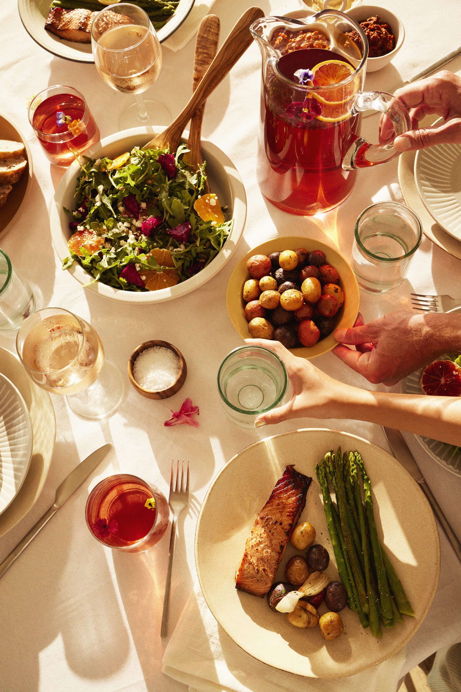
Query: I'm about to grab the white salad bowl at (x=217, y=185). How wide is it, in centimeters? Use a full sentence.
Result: The width across the white salad bowl at (x=217, y=185) works out to 24.3 centimeters.
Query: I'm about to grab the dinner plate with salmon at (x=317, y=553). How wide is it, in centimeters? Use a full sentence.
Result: The width across the dinner plate with salmon at (x=317, y=553) works out to 27.9 centimeters.
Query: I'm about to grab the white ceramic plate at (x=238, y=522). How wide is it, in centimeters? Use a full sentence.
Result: The width across the white ceramic plate at (x=238, y=522) works out to 27.3 centimeters.
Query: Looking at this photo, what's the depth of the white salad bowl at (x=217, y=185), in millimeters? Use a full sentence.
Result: The camera sees the white salad bowl at (x=217, y=185) at a depth of 826 millimeters.
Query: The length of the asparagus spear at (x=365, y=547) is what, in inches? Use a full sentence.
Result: The span of the asparagus spear at (x=365, y=547) along its longest direction is 8.0 inches.
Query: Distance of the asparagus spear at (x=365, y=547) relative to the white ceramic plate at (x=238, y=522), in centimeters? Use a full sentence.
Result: A string stretched from the white ceramic plate at (x=238, y=522) to the asparagus spear at (x=365, y=547) would measure 14.2 centimeters.
